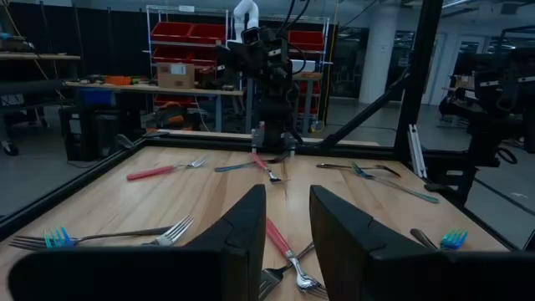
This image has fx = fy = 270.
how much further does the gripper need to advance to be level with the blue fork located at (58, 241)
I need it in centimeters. about 20.2 cm
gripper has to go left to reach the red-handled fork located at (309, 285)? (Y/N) N
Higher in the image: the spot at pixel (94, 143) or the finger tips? the spot at pixel (94, 143)
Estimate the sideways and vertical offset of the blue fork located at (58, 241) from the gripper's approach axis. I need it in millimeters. 295 mm left and 180 mm down
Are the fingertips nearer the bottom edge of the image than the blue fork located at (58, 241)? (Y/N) N
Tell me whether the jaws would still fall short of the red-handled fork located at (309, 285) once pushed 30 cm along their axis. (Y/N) N
